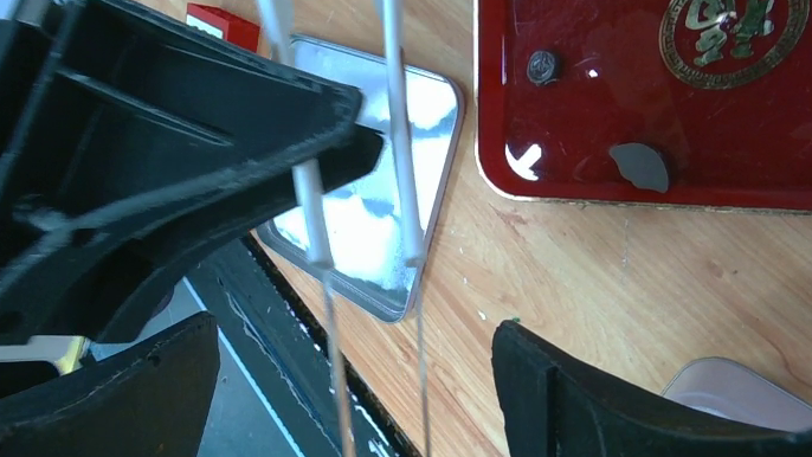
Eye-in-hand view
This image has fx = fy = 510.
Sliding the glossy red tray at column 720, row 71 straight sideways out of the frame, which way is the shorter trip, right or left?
right
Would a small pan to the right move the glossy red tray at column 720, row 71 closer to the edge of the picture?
no
